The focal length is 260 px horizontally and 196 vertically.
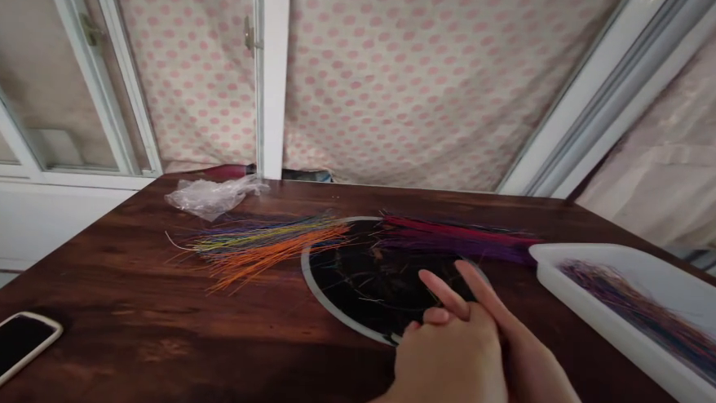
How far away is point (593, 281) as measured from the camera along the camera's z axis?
21.92 inches

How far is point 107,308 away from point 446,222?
609mm

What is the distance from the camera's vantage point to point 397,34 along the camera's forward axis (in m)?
0.553

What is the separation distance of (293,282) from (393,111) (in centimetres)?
60.7

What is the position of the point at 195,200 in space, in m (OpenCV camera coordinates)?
(-0.353, 0.002, 0.507)

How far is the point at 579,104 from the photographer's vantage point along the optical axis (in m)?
0.743

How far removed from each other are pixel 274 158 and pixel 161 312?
492mm

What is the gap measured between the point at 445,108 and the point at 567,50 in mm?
298

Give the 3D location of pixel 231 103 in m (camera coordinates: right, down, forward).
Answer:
(-0.333, -0.347, 0.585)

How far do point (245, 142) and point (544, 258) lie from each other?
70.2 centimetres

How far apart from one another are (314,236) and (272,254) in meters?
0.095

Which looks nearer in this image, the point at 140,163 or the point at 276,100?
the point at 276,100

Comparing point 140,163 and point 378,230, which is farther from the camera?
point 140,163

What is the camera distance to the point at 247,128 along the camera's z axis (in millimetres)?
642

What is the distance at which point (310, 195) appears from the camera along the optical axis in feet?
2.214

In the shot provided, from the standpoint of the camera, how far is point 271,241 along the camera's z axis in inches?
18.86

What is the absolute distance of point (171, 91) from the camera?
52.2cm

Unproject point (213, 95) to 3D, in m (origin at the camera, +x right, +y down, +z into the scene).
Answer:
(-0.374, -0.368, 0.557)

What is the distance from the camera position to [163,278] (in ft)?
1.239

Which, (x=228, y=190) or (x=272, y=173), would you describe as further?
(x=272, y=173)

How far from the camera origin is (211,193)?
1.755 feet
